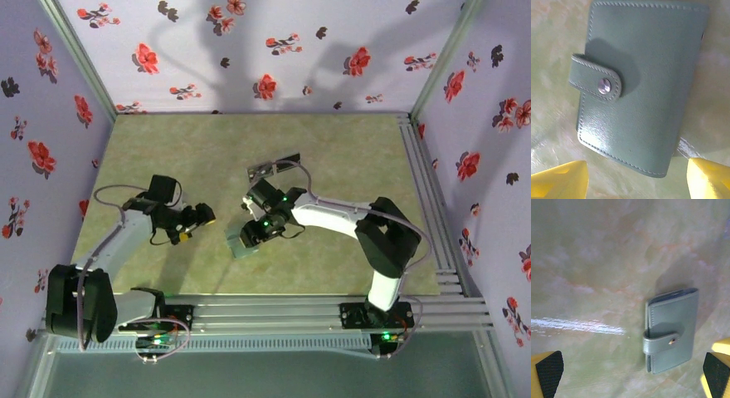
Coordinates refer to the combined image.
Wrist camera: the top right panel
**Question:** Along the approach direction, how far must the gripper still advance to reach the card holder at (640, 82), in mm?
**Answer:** 41

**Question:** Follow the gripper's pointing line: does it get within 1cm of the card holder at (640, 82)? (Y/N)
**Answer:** N

